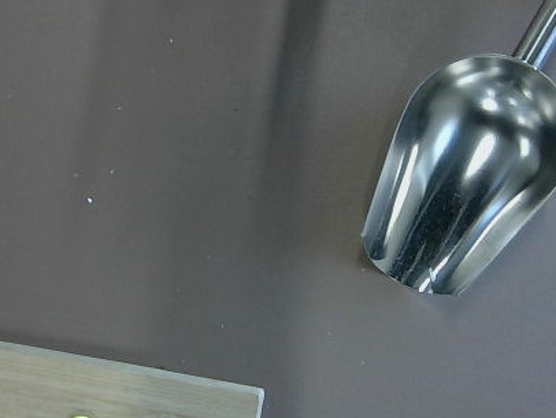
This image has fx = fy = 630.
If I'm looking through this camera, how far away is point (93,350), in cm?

Its depth is about 41.4 cm.

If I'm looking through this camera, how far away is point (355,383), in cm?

Its depth is about 40.0 cm.

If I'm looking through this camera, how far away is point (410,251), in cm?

Its depth is about 38.5 cm.

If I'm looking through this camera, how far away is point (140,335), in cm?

Its depth is about 41.2 cm.

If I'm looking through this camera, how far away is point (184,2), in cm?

Its depth is about 42.5 cm.

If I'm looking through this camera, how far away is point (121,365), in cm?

Its depth is about 39.9 cm.

